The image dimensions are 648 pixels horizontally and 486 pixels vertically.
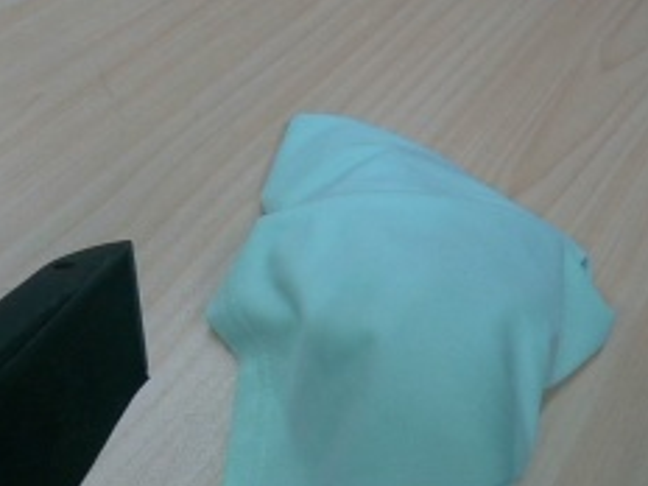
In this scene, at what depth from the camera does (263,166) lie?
237 mm

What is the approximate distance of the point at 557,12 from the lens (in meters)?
0.289

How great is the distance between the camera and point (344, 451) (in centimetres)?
13.5

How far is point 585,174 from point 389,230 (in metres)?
0.118

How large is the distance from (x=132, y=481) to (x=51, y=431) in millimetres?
118

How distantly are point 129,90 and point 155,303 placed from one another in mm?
98

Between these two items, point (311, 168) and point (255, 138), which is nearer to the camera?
point (311, 168)

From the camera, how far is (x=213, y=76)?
0.851ft

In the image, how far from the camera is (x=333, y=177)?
0.680 feet

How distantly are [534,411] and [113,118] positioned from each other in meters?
0.194

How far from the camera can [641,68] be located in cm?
27.3

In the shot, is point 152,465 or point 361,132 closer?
point 152,465

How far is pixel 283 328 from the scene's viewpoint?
0.174 metres

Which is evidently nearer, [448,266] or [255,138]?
[448,266]

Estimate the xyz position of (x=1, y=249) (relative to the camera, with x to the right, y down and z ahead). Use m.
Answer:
(-0.111, 0.002, 0.216)

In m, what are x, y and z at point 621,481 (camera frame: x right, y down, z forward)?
(0.092, 0.074, 0.183)

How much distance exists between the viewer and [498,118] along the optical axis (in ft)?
0.833

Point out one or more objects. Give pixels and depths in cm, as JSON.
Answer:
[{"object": "cloth", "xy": [400, 333], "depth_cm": 14.0}]
